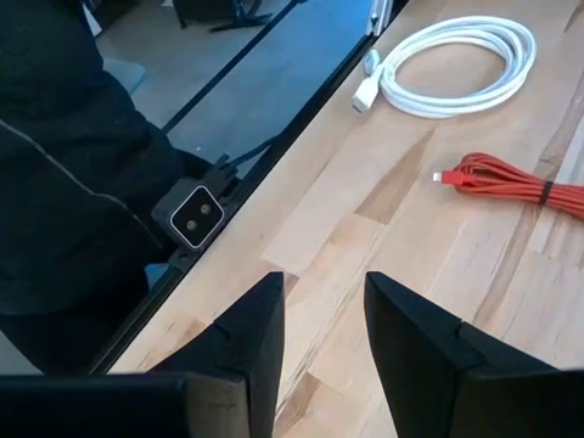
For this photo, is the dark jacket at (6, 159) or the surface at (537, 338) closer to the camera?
Pretty sure it's the surface at (537, 338).

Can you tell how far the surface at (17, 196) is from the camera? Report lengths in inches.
Approximately 15.4 inches.

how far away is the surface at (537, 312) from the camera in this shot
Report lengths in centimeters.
Looks like 23.8 centimeters.

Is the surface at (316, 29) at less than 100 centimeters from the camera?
No.

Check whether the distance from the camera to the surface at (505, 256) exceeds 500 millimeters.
No.

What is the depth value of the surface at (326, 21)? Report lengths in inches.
Somewhere near 85.6 inches.

